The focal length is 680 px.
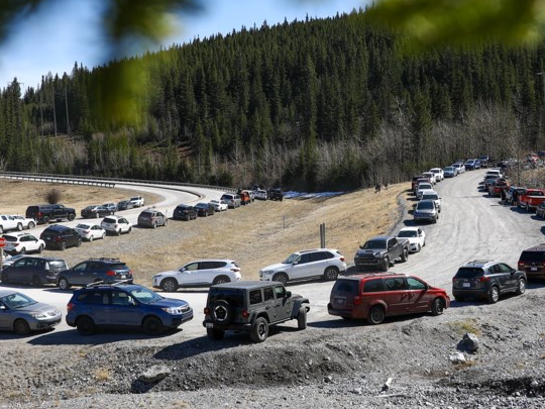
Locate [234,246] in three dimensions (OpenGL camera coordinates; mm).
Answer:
(-2998, -3307, -52978)

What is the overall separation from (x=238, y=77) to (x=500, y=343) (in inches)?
654

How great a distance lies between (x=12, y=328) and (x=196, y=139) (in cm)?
1324

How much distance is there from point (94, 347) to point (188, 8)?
1971 cm

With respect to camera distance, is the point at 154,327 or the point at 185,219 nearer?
the point at 154,327

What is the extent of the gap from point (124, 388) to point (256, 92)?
8458 millimetres

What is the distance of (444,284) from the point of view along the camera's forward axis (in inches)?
1226

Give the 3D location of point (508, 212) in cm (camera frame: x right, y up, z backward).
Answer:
(1865, -66, -5660)

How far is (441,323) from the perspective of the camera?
74.5 ft

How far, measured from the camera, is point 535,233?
45440mm

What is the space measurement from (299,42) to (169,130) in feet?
87.3

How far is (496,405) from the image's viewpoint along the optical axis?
15898 millimetres

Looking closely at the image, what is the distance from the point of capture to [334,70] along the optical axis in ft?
202

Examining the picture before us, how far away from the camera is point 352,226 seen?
2152 inches

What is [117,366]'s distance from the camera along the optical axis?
61.9 ft

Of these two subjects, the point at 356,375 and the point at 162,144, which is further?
the point at 356,375

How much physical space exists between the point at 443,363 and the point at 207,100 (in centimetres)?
1610

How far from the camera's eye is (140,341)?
20.5m

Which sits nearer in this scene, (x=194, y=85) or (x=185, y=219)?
(x=194, y=85)

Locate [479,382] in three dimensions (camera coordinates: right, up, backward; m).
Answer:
(5.04, -4.36, -17.26)

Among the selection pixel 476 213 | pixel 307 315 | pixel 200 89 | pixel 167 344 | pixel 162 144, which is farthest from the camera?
pixel 476 213

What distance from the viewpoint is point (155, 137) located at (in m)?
3.38

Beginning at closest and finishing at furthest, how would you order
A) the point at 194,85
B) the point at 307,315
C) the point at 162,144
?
1. the point at 194,85
2. the point at 162,144
3. the point at 307,315
